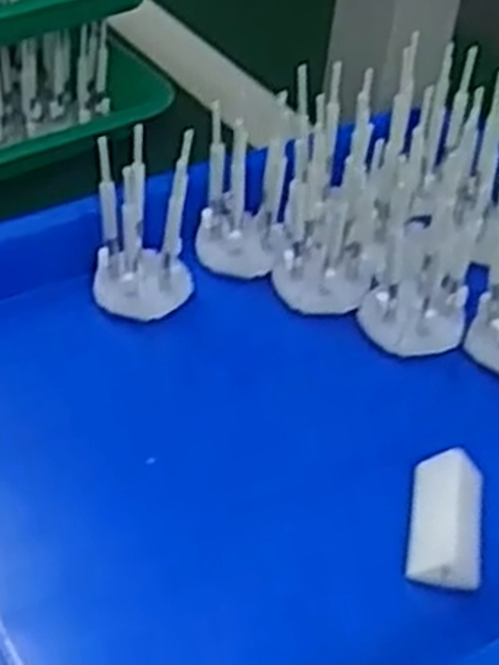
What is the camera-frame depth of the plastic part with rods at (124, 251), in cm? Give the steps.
Opposite edges: (142, 124), (142, 321)
True size across the line of sight ~ 7.7 cm
Apparent size = 321 - 124 = 197 px
Focal length ~ 1060 px
Distance = focal length * true size / apparent size = 1060 * 7.7 / 197 = 41.4 cm
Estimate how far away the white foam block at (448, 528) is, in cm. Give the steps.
Opposite edges: (453, 448), (442, 588)
True size across the line of sight ~ 4.6 cm
Apparent size = sqrt((453 - 442)**2 + (588 - 448)**2) = 140 px
Distance = focal length * true size / apparent size = 1060 * 4.6 / 140 = 34.8 cm
